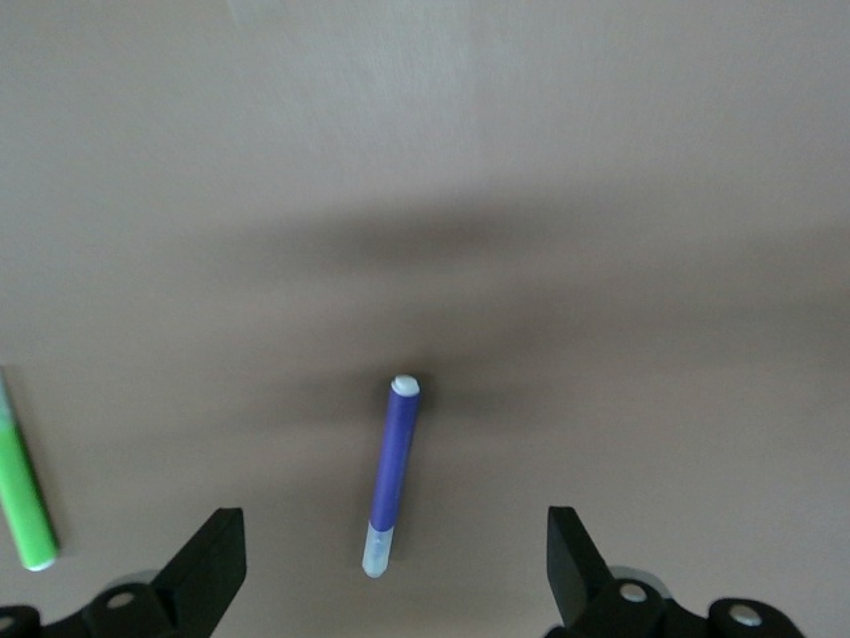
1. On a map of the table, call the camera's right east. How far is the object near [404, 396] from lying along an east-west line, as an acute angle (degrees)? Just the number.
80
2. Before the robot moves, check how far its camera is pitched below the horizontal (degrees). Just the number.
70
